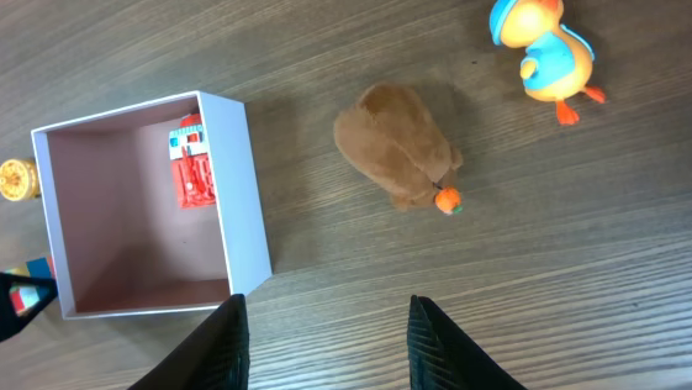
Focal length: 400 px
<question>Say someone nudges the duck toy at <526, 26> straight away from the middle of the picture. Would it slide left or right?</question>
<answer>right</answer>
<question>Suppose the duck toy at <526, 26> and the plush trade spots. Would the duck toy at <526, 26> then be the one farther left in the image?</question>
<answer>yes</answer>
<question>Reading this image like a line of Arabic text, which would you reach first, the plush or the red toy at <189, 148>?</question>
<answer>the plush</answer>
